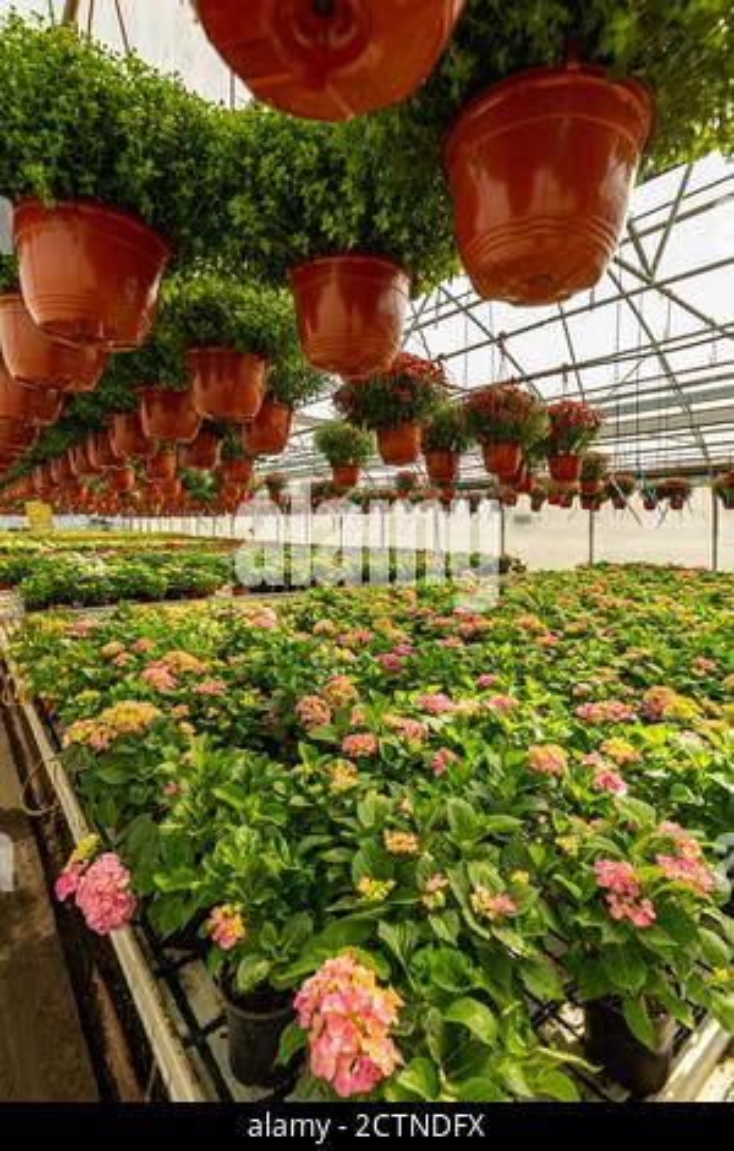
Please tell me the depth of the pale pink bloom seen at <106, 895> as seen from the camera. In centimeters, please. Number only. 108.7
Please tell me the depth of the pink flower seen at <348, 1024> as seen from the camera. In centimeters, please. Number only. 77.6
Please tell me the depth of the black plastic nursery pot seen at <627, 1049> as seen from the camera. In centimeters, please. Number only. 96.3
